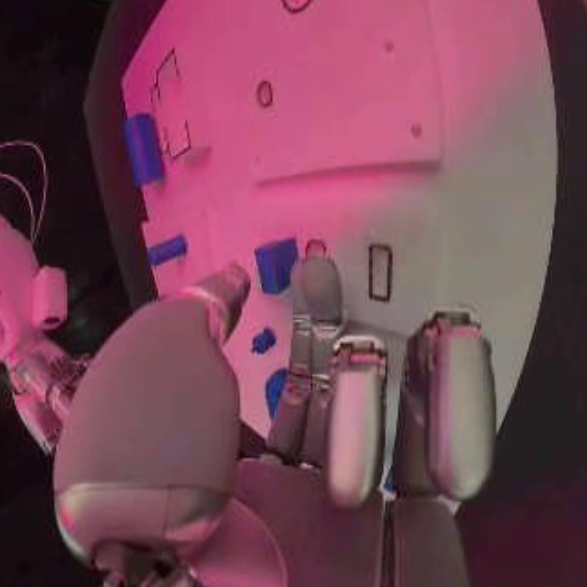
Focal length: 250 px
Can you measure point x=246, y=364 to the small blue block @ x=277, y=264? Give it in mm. 139 millimetres
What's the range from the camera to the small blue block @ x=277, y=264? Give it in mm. 133 millimetres
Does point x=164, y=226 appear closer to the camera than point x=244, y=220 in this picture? no
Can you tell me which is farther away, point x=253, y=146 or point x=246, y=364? point x=246, y=364
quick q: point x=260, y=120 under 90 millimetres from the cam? no
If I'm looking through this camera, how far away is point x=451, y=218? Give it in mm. 96 millimetres
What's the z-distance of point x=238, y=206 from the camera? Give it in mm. 174 millimetres
